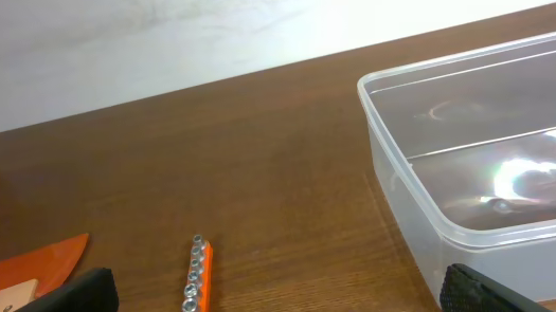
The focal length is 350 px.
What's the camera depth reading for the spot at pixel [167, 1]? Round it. I'd say 56 cm.
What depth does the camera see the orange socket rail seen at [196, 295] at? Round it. 27 cm or so.
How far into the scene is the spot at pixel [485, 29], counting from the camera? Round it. Around 56 cm.
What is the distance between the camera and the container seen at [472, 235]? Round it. Approximately 16 cm.
